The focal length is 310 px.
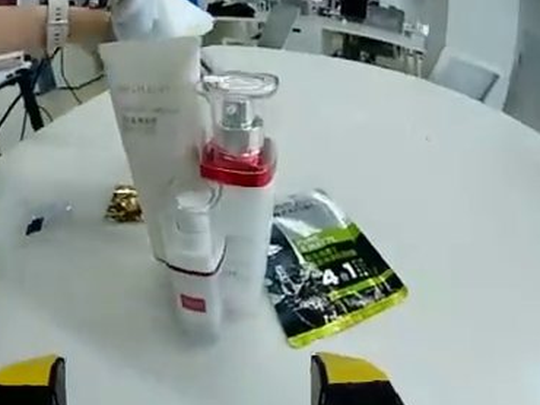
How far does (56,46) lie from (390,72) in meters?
1.004

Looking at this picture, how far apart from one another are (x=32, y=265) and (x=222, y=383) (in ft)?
0.709

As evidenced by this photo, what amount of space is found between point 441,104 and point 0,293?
975 mm

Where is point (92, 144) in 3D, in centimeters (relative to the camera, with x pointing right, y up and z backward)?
(-27.7, 9.9, -42.9)

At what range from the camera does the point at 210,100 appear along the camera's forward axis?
0.140m

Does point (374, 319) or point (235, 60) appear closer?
point (374, 319)

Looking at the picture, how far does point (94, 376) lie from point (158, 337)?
0.057 m

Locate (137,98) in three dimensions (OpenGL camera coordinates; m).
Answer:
(-0.067, 0.057, -0.147)

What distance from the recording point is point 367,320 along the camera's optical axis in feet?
0.748

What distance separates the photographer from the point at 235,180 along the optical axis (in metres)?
0.151

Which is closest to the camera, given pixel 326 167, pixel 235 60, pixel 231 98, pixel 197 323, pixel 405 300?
pixel 231 98

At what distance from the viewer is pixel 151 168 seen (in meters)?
0.167

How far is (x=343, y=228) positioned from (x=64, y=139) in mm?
465

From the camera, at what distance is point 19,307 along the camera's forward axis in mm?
192

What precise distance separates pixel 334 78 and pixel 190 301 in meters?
0.763

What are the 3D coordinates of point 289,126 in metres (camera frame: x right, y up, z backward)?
(0.036, 0.123, -0.497)

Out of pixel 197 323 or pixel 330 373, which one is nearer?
pixel 330 373

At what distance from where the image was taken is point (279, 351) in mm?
203

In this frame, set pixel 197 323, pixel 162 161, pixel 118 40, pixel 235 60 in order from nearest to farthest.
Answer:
pixel 162 161
pixel 197 323
pixel 118 40
pixel 235 60

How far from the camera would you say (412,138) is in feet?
1.685

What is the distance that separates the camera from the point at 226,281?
7.72 inches

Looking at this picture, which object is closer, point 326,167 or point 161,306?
point 161,306

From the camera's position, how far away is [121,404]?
154 millimetres
